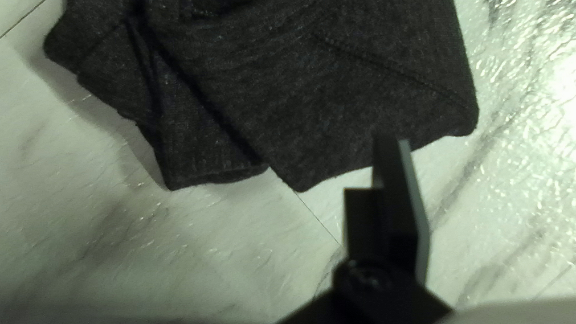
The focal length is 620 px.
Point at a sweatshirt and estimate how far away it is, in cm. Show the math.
Pixel: (388, 61)
Opposite edges: (59, 18), (457, 18)
Apparent span = 457 - 59 = 398 px
Physical span ≈ 18.9 cm
Distance from the camera = focal length × physical span / apparent span = 620 × 18.9 / 398 = 29.4 cm
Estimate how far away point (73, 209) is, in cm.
34.8
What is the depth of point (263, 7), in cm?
27.4
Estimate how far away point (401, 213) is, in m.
0.12
